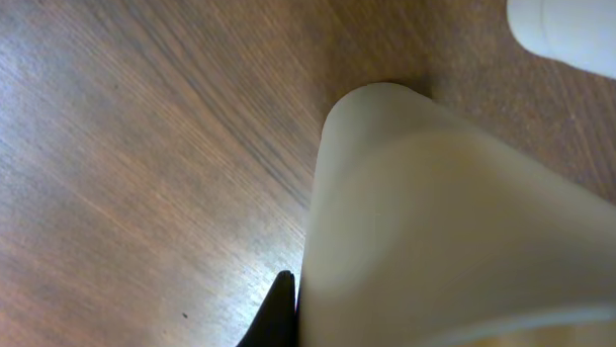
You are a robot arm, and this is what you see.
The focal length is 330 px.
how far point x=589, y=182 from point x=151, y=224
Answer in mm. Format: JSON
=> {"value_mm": 307}
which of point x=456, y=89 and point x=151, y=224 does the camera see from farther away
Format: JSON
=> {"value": "point x=151, y=224"}
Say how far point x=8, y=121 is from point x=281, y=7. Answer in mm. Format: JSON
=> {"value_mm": 177}
